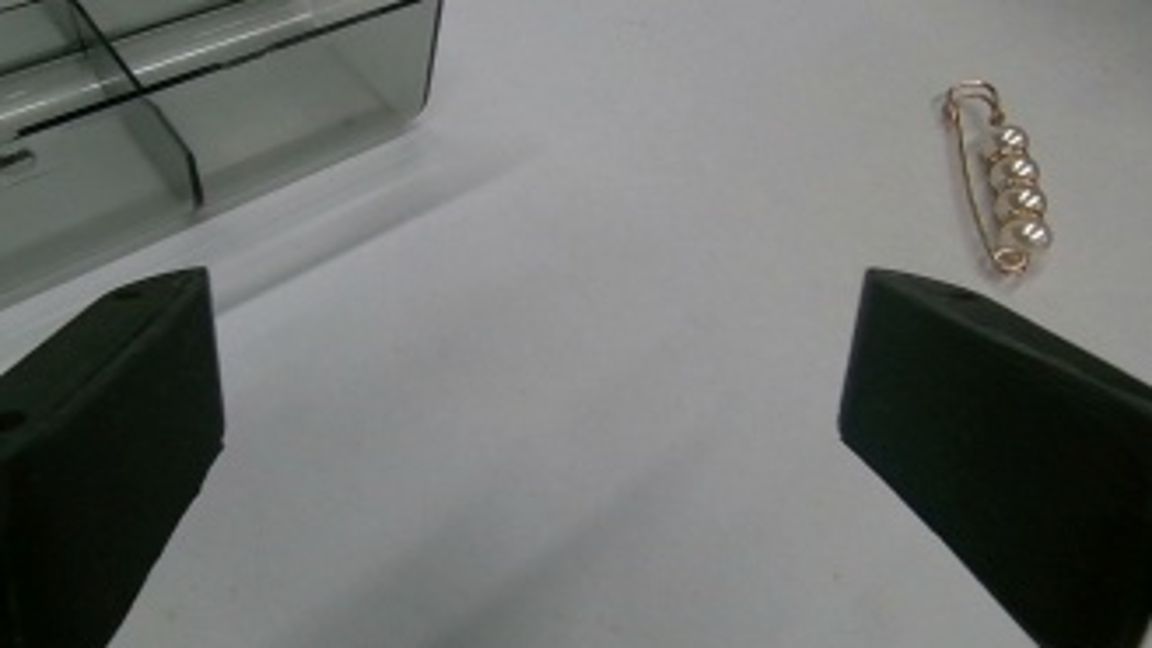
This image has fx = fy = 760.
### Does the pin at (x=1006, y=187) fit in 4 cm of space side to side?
Yep.

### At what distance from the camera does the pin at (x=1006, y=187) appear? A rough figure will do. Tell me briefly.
From the lens, the pin at (x=1006, y=187) is about 0.21 m away.

